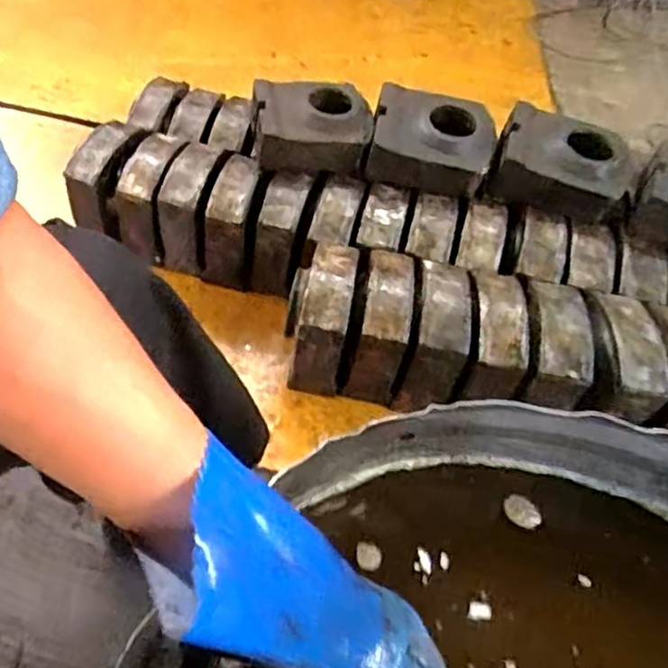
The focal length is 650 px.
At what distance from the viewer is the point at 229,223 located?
97.4 cm

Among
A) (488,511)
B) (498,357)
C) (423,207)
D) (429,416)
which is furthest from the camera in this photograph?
(423,207)

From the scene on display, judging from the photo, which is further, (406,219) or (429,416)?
(406,219)

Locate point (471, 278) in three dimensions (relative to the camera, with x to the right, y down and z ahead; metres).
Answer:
(0.189, -0.083, 0.950)

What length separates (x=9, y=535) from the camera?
0.786 meters

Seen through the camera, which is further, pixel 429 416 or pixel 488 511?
pixel 488 511

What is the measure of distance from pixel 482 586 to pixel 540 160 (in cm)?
71.3

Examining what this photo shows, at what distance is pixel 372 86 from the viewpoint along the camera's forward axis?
1.657 meters

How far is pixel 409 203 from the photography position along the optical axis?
1.014 metres

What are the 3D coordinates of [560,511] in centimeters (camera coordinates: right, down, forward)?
(17.8, 14.0, 57.5)

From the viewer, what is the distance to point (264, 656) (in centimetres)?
29.6

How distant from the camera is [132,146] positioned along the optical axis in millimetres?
1043

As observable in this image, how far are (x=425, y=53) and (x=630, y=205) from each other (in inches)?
34.91

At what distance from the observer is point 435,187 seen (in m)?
1.061

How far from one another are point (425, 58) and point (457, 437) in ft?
4.638

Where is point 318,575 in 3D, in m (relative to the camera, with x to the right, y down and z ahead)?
(-0.009, 0.116, 0.332)

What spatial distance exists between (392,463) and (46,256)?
1.175 feet

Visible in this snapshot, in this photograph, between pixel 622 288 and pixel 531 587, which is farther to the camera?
pixel 622 288

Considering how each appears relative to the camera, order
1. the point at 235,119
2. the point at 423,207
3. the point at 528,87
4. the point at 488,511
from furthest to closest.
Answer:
the point at 528,87 → the point at 235,119 → the point at 423,207 → the point at 488,511

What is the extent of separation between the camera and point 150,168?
1.008 m

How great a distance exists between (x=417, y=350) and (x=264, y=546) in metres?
0.596

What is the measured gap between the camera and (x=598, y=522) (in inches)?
22.48

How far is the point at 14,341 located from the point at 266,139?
787 millimetres
